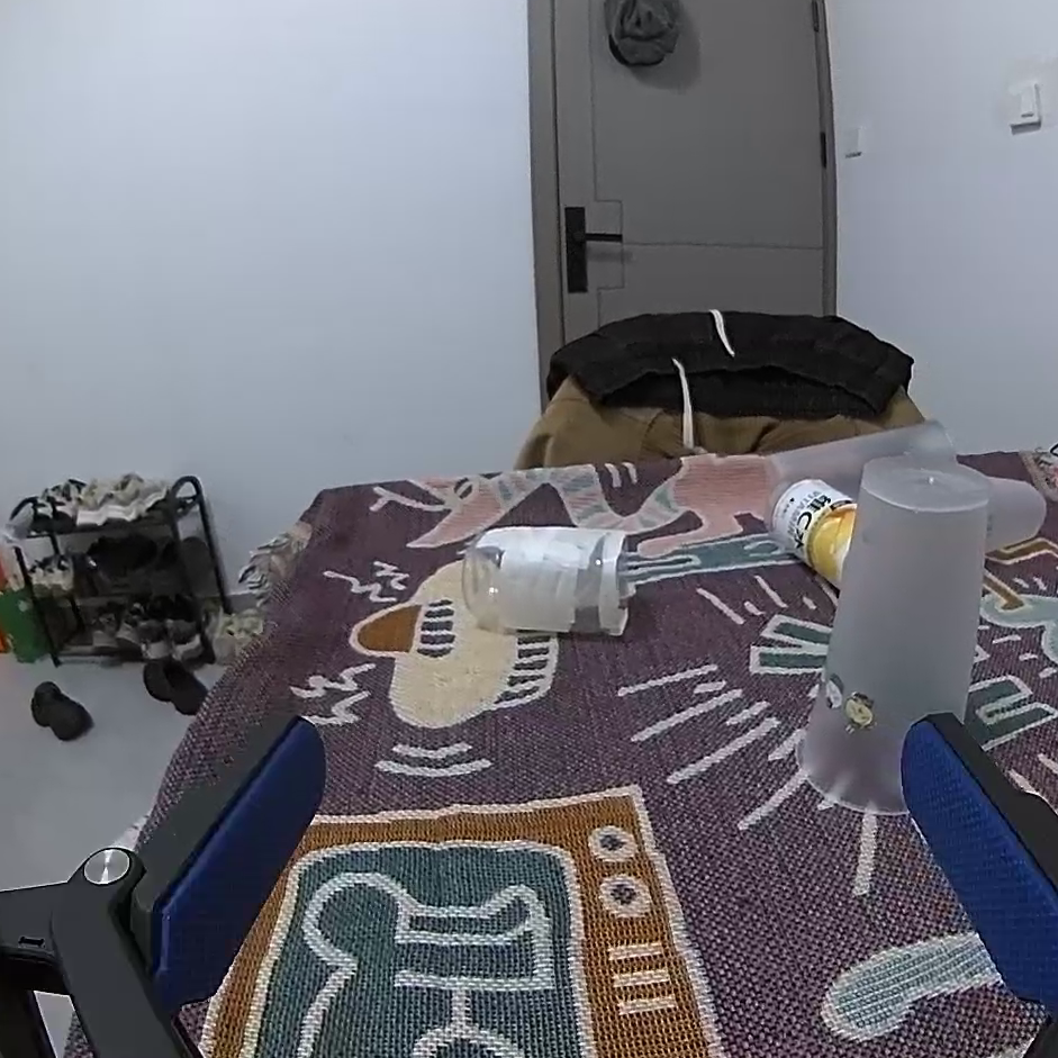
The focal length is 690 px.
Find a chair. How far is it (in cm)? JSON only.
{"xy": [721, 398], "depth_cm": 91.8}
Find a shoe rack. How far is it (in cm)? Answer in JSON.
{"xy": [115, 566], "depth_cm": 160.3}
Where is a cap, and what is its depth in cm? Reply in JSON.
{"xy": [639, 20], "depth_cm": 148.7}
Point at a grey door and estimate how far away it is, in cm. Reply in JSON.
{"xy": [681, 127], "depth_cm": 170.5}
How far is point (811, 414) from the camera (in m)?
0.890
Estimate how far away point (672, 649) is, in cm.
43.6
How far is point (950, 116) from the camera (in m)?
1.244
